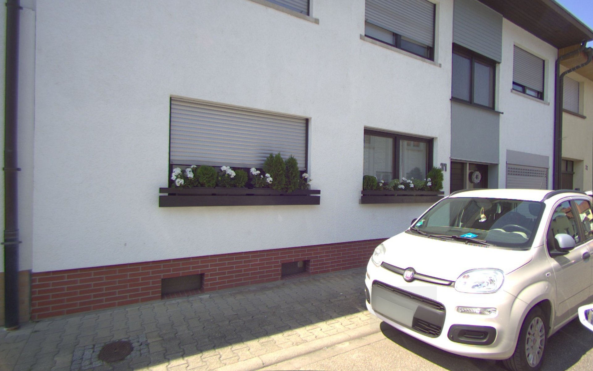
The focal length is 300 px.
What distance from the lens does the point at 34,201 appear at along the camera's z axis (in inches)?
126

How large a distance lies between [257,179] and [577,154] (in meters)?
12.8

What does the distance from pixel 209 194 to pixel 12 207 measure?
2019 millimetres

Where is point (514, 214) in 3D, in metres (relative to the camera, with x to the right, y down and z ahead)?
(3.20, 0.38, 4.51)

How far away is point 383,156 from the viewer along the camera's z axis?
6608 millimetres

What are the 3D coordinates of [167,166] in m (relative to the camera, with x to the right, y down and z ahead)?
(-1.86, -0.29, 4.31)

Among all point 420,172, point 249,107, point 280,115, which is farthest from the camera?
point 420,172

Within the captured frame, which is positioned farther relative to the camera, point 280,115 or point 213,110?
point 280,115

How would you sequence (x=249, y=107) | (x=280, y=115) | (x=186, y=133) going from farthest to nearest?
1. (x=280, y=115)
2. (x=249, y=107)
3. (x=186, y=133)

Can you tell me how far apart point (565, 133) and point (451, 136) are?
6.83m

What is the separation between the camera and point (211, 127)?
4.31 metres

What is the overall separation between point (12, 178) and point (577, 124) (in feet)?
51.0

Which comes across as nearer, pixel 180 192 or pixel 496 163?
pixel 180 192

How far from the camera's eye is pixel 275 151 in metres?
4.78

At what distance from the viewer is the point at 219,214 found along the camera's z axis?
424 centimetres

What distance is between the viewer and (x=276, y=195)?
4.65 meters

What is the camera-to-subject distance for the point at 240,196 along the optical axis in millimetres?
4345

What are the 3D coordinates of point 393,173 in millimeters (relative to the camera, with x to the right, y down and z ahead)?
(1974, -278, 6335)

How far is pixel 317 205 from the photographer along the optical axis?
16.7 ft

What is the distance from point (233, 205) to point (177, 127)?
128cm

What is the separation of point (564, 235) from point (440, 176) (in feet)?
13.5

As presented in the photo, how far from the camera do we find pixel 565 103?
1091 centimetres
